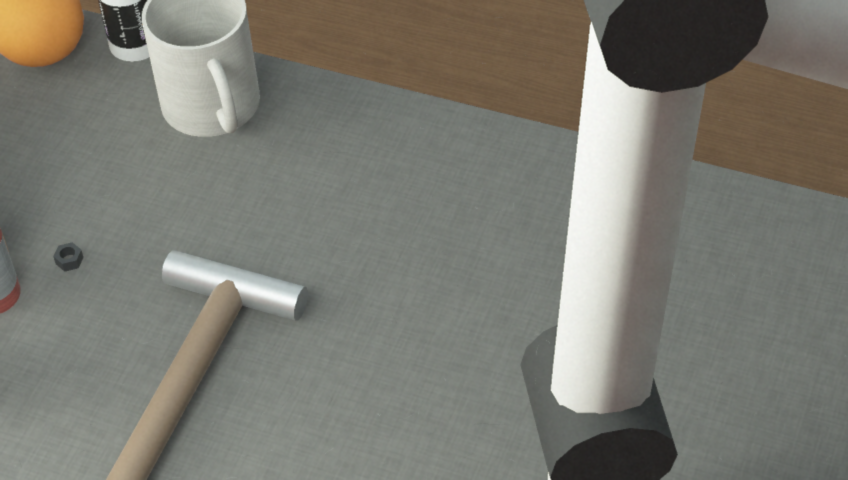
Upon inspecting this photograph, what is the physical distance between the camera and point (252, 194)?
4.959 feet

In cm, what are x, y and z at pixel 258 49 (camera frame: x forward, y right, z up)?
(253.4, -22.3, 25.6)

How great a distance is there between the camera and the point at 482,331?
4.641 ft

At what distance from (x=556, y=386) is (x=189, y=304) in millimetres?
420

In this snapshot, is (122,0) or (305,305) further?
(122,0)

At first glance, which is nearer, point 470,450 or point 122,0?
point 470,450

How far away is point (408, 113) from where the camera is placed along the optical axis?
1.561 metres

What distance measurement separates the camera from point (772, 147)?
2382 millimetres

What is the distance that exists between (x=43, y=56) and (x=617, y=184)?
0.764 m

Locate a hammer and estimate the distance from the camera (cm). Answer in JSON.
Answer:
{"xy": [200, 346], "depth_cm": 138.7}

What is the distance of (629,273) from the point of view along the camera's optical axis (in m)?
1.001

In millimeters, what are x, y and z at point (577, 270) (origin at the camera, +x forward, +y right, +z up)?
(1018, 83, -16)

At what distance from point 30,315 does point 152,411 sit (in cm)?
15.6

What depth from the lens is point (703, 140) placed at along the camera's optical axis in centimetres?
239.5

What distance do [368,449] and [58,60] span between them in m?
0.473

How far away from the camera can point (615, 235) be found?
979 millimetres

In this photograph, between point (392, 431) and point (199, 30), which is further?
point (199, 30)

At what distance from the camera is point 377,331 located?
141.9 centimetres
